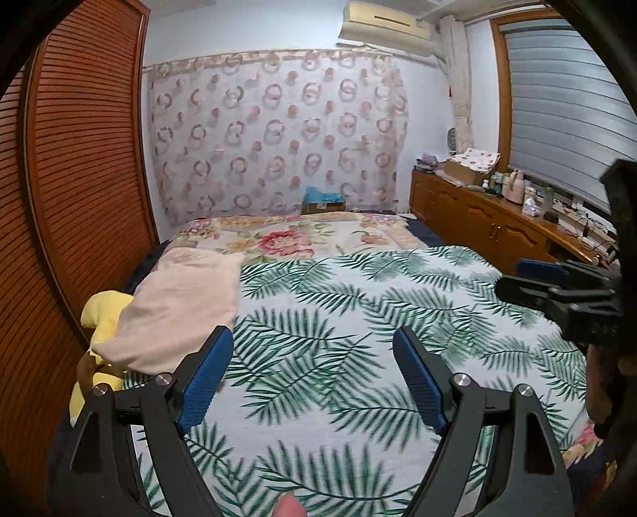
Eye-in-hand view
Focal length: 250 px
Input: Along the viewing direction, how far away is pixel (206, 299)? Round it. Answer in a sentence.
Output: The depth is 29 cm.
Input: Which of pixel (411, 80) and pixel (376, 461) is at the greater distance from the camera? Answer in a sentence.
Output: I think pixel (411, 80).
Input: Report the point-to-point distance between pixel (411, 80) and pixel (457, 173). Round it. Answer in a sentence.
Output: They're about 97 cm apart.
Input: Could you estimate how far pixel (391, 127) is from the camera? Round it. Answer in a sentence.
Output: Pixel (391, 127) sits about 175 cm away.
Input: what is distance of pixel (217, 306) to the camera
Round it. Answer in a sentence.
Output: The camera is 29 cm from pixel (217, 306).
